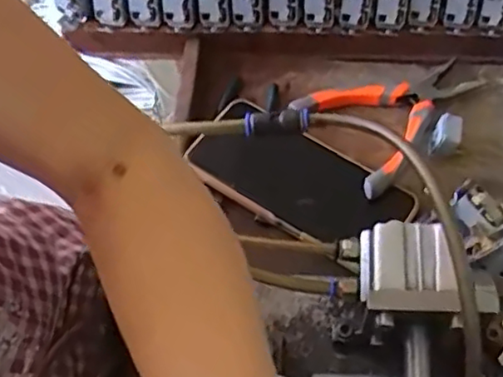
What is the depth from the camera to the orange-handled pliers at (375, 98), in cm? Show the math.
Edges: (288, 107), (484, 81)
Actual size parallel to the image plane ~ 15.1 cm
Apparent size = sqrt((484 - 288)**2 + (107 - 81)**2) = 198 px
Focal length ~ 630 px
Depth = focal length * actual size / apparent size = 630 * 15.1 / 198 = 48.0 cm
